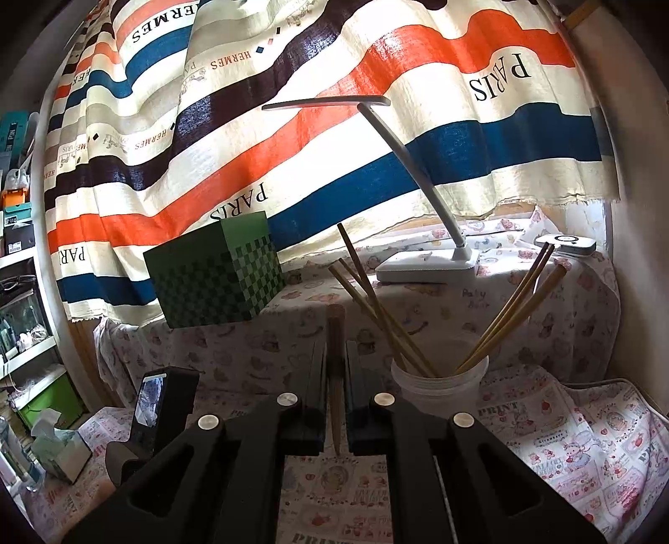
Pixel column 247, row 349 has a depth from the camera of 36cm.
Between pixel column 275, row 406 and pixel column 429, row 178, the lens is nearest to pixel column 275, row 406.
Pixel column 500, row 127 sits 24cm from the camera.
